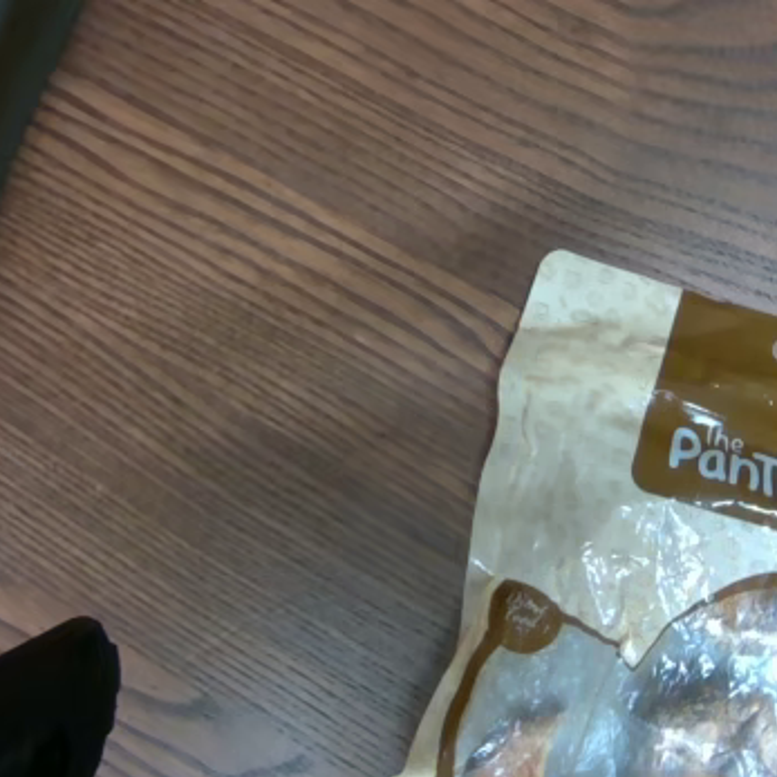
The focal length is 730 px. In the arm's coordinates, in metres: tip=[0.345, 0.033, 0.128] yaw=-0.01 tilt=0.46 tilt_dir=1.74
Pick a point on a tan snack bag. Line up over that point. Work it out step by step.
Tan snack bag: pixel (762, 482)
Spot straight below the gripper: (518, 519)
Offset right in the picture ~ 0.066 m
Offset up in the picture ~ 0.014 m
Picture right, in the arm's axes = (cos(yaw), sin(yaw)) = (cos(-0.01), sin(-0.01)) = (1.000, -0.010)
Picture up, in the arm's axes = (-sin(yaw), cos(yaw)) = (0.010, 1.000)
Move = offset right * picture right + offset up * picture up = 0.066 * (1.000, -0.010) + 0.014 * (0.010, 1.000) = (0.066, 0.013) m
Target = tip + move = (0.345, 0.033) + (0.066, 0.013) = (0.411, 0.046) m
Length of the move = sqrt(0.066**2 + 0.013**2) = 0.067 m
Lined up already (within 0.02 m)? 0.067 >= 0.02, so no
